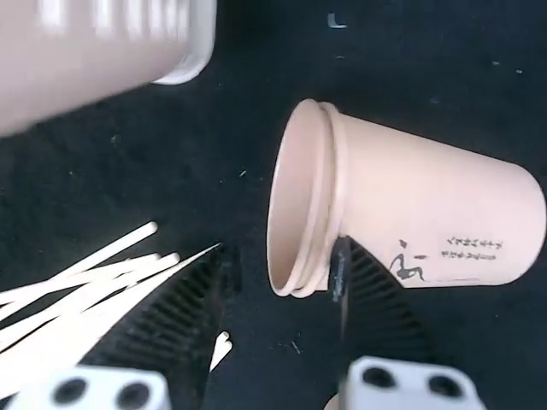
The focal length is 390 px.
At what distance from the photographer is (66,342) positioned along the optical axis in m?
0.216

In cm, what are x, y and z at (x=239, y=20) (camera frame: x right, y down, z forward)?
(-1.2, -7.2, 15.8)

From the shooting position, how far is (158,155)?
0.179 meters

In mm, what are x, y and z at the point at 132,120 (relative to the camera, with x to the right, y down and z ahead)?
(-61, -35, 174)

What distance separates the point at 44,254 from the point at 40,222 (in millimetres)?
18

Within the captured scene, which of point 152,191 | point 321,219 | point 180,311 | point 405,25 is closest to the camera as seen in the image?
point 180,311

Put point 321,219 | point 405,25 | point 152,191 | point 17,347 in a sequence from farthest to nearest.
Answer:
point 17,347, point 152,191, point 405,25, point 321,219

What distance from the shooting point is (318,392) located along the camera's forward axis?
0.234 metres

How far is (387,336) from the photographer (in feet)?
0.290

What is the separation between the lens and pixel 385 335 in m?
0.089

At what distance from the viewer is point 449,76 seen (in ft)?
0.537

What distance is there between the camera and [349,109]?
170 mm

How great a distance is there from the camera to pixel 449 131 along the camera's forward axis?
17.2 centimetres

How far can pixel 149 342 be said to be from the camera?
8.8 cm

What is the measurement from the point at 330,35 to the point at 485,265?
0.114 metres

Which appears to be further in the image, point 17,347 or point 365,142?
point 17,347

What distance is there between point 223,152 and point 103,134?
2.14 inches

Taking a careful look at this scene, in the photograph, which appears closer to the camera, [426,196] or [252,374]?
[426,196]

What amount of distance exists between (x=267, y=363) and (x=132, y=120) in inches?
6.03

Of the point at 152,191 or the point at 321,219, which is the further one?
the point at 152,191

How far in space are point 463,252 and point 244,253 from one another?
0.100 m

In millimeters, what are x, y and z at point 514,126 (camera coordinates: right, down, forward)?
(108, -32, 171)

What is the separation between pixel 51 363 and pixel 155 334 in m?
0.173
